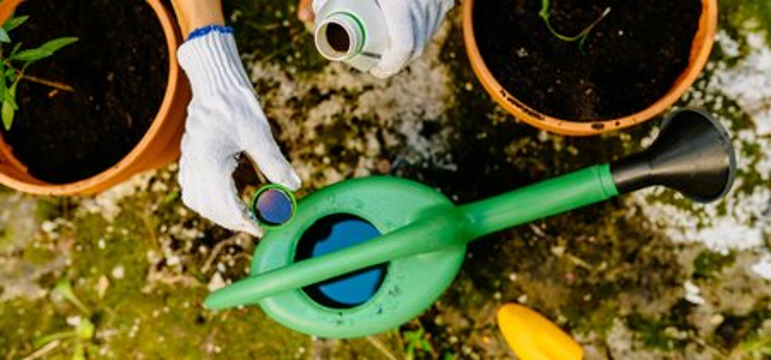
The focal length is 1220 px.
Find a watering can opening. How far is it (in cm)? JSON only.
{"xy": [333, 242], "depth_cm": 132.7}
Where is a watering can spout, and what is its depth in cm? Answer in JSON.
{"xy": [682, 160], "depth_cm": 119.7}
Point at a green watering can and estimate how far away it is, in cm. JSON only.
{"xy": [427, 234], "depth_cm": 118.1}
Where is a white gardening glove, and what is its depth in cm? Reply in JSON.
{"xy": [223, 132], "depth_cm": 117.8}
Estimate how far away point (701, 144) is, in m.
1.19
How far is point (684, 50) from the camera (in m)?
1.27
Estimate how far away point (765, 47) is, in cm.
137.6
